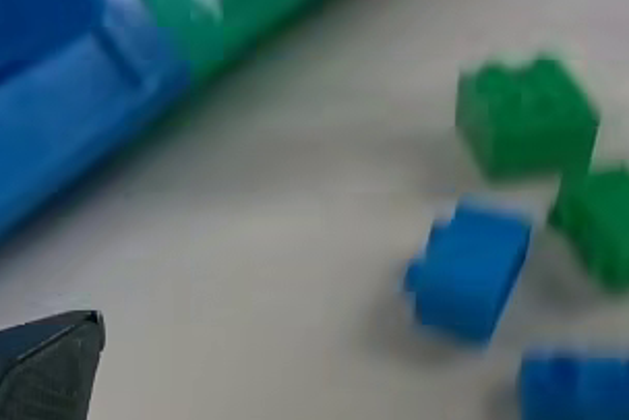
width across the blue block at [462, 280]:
24 mm
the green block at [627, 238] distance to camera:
202 mm
